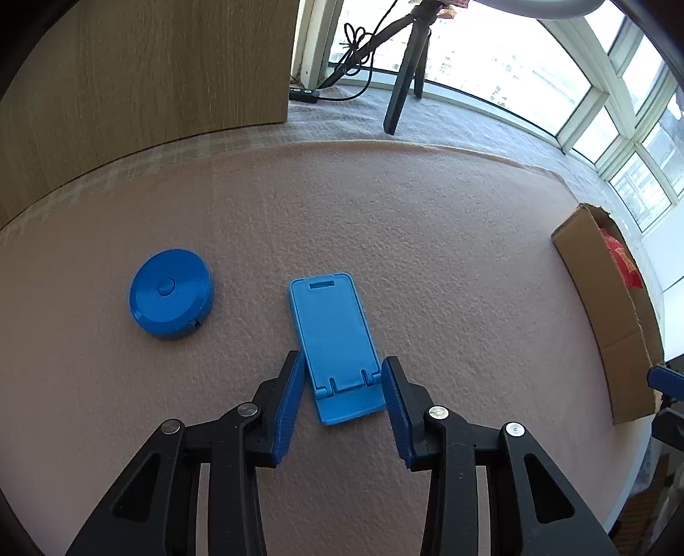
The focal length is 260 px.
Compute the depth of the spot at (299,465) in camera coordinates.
approx. 10.3 centimeters
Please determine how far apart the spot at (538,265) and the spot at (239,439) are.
approx. 27.6 centimeters
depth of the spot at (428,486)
approx. 10.8 centimeters
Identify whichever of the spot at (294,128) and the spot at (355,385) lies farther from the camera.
the spot at (294,128)
